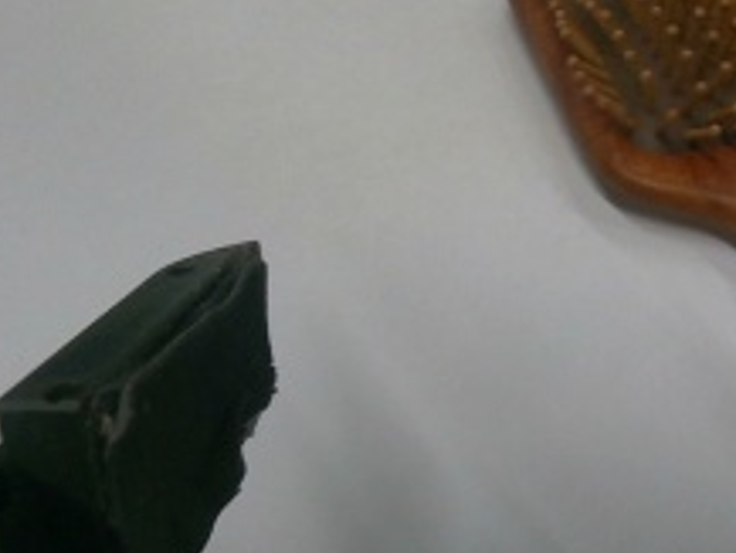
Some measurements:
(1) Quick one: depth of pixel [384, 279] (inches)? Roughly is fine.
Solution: Roughly 7 inches from the viewpoint.
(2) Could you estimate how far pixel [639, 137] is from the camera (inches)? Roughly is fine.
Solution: Estimated at 7 inches.
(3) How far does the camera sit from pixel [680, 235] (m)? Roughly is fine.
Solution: The camera is 0.19 meters from pixel [680, 235].
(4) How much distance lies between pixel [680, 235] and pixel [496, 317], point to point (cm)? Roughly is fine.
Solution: ~6 centimeters
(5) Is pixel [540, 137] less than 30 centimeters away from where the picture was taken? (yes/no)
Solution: yes
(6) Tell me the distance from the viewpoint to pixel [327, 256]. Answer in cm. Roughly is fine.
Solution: 19 centimeters from the camera.
